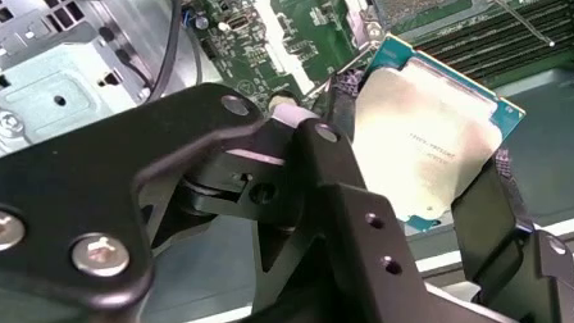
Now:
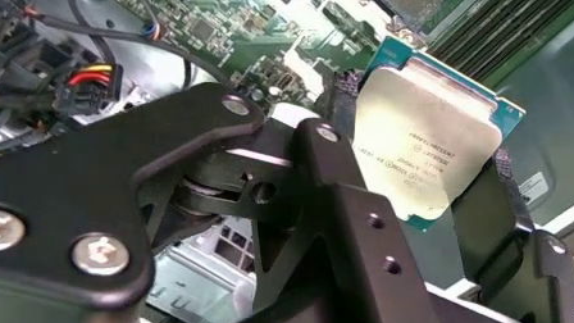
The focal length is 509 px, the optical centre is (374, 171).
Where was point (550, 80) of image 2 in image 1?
hidden
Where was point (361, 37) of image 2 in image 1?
[331, 12]
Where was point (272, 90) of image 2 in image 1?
[221, 25]
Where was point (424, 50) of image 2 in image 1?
hidden
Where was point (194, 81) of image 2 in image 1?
out of view
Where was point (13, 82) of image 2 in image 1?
out of view
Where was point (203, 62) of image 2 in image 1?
out of view
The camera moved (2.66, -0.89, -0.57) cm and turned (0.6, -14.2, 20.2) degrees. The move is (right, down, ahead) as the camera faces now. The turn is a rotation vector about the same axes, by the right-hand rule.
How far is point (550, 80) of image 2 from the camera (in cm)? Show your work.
In image 1: hidden, so can't triangulate
Depth ≈ 29.8 cm
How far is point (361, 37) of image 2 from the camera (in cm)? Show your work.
In image 1: (331, 12)
Lens distortion: small
With the camera's turn undone = (331, 12) rotated by (-0.6, 14.2, -20.2) degrees = (404, 21)
Shift in x = 404 - 361 = 43 px
Pixels from centre = 404 - 374 = 30 px
Depth = (focal length * move right - pixels from centre * move ahead) / shift = (509 * 2.66 - 30 * (-0.57)) / 43 = (1353.94 - (-17.1)) / 43 = 1371.04 / 43 = 31.9 cm
